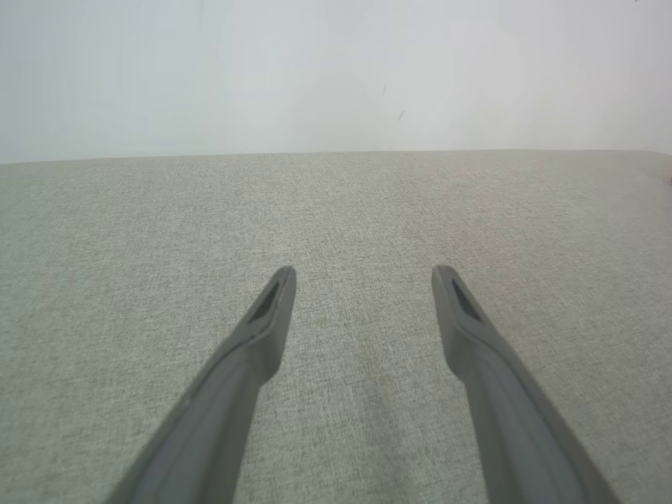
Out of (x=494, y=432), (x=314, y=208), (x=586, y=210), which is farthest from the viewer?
(x=586, y=210)

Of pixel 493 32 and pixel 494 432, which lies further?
pixel 493 32

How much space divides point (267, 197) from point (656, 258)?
0.983 ft

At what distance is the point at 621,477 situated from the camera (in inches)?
4.79

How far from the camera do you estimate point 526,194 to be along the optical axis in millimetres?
302

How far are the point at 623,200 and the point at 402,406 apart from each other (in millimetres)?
329

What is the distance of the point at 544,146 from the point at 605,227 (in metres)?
0.461

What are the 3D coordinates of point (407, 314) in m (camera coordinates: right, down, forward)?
(0.038, 0.033, 0.176)

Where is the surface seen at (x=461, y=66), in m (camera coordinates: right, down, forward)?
(0.198, -0.293, 0.527)

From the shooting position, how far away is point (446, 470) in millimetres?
122

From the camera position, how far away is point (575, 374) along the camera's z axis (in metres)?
0.154

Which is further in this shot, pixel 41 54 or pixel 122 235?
pixel 41 54

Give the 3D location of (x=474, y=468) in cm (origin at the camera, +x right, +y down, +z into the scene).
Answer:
(5.3, 8.4, 12.2)

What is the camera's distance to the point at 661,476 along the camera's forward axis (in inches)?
4.81

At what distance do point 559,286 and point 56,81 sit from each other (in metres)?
0.593

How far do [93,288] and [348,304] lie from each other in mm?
135

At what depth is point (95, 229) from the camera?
0.226 meters

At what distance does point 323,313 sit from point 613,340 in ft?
0.529

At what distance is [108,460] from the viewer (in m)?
0.120

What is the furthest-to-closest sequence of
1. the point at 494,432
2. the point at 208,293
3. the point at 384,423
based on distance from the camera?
the point at 208,293, the point at 384,423, the point at 494,432

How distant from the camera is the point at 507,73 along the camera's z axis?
545 mm

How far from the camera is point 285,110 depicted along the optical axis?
515mm

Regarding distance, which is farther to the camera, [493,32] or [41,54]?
[493,32]
